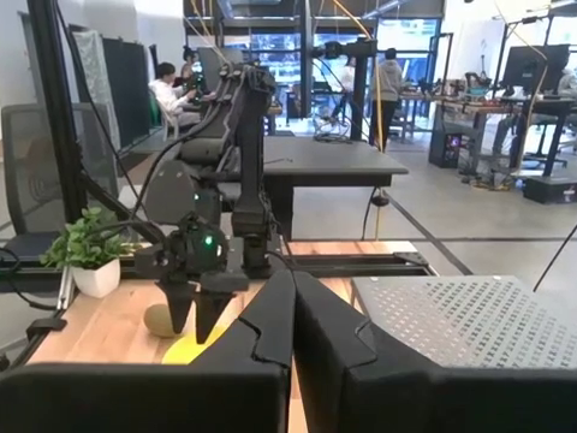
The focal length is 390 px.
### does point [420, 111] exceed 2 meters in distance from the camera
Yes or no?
yes

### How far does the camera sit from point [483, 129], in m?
The camera is 4.90 meters from point [483, 129].

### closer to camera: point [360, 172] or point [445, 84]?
I'd say point [360, 172].

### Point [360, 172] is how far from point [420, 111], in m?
5.43 meters

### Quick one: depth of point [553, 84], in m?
Roughly 4.17 meters from the viewpoint.

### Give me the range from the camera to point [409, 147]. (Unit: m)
Around 6.42 meters.

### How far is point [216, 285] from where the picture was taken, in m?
About 0.47 meters from the camera.

